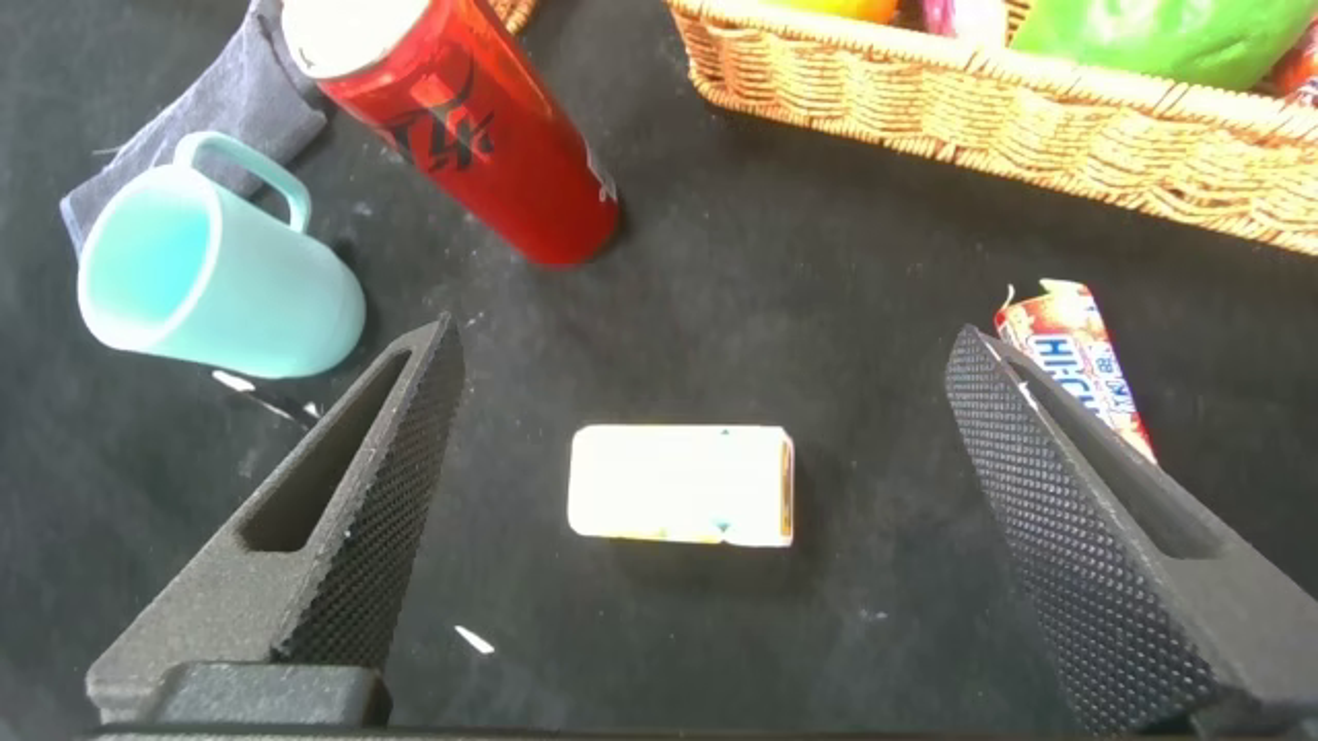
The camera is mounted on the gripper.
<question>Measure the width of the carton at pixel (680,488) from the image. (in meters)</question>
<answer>0.041 meters</answer>
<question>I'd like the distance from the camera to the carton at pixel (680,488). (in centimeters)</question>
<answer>23.7 centimeters</answer>
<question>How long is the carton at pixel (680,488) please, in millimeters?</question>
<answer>83 millimeters</answer>
